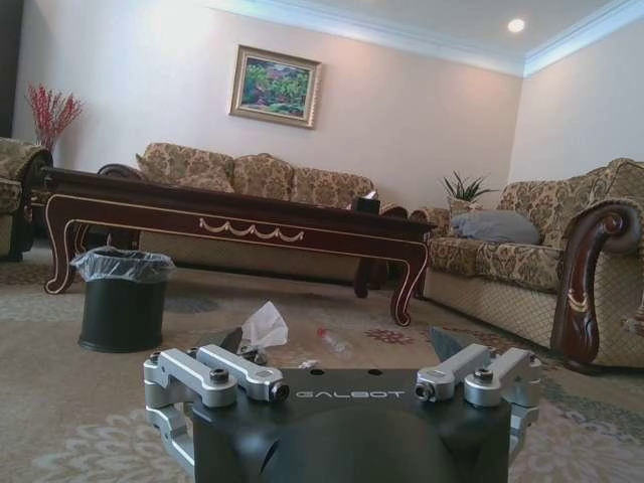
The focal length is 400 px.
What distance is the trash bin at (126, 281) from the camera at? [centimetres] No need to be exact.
106 cm

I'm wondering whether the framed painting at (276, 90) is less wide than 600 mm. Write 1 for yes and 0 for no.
0

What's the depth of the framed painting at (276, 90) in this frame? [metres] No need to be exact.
3.75 m

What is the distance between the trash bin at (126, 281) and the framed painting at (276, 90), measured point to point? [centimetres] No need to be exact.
312 cm

